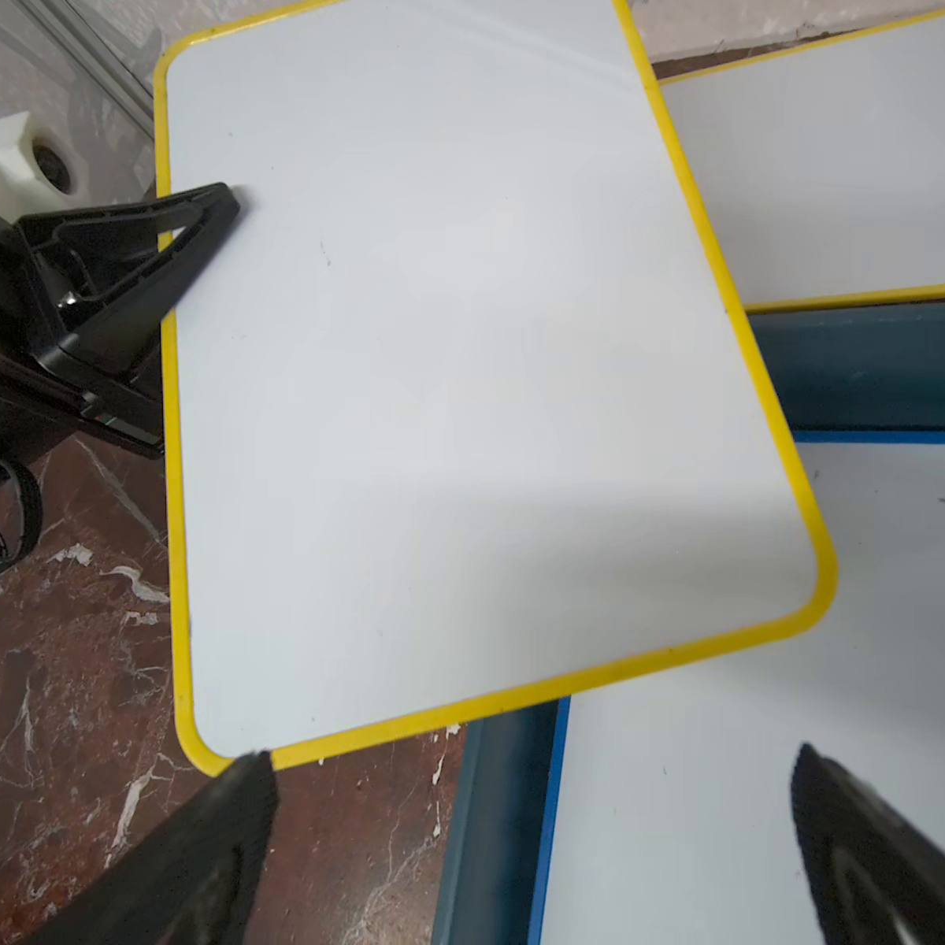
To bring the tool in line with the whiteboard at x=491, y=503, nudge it left.
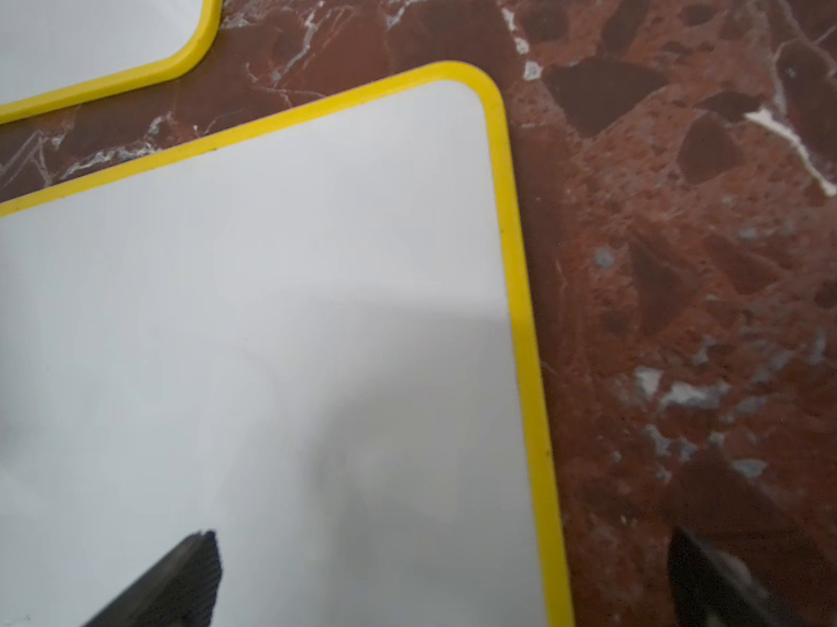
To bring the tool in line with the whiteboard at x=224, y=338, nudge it left.
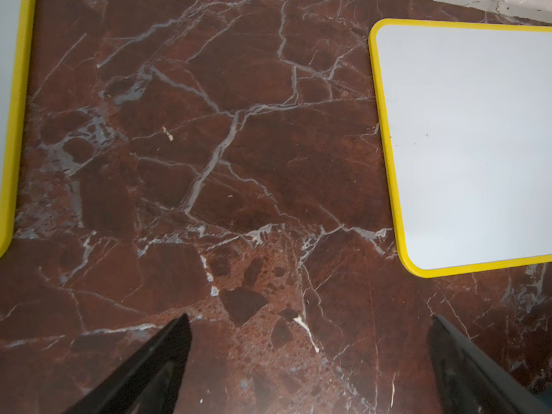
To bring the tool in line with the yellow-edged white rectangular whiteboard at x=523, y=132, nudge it right.
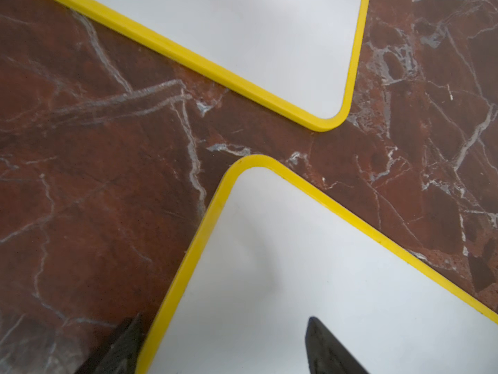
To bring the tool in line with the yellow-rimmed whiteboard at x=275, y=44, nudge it right.
